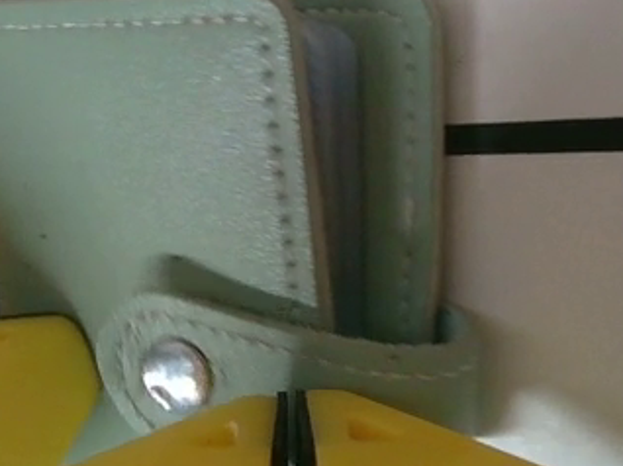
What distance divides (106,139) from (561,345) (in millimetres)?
65

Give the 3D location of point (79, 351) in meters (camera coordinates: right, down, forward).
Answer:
(-0.037, 0.019, 0.123)

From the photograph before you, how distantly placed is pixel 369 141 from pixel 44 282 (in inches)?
2.36

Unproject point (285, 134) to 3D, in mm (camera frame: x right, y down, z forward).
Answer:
(-3, -11, 86)

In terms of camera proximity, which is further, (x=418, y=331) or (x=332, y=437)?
(x=418, y=331)

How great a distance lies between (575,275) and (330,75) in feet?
0.124

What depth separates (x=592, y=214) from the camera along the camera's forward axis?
91mm

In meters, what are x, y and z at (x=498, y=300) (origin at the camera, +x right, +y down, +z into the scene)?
(0.024, 0.008, 0.101)

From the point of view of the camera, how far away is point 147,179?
0.102m

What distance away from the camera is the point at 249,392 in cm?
9.9

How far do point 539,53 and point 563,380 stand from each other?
41 mm

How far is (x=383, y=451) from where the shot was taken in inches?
2.99

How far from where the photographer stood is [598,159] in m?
0.089

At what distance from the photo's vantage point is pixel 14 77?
0.109 metres

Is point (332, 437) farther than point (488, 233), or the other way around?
point (488, 233)

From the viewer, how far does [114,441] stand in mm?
121

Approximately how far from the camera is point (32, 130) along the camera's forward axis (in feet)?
0.366

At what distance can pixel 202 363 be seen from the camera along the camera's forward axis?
0.327 ft

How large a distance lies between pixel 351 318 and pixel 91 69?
4.8 centimetres
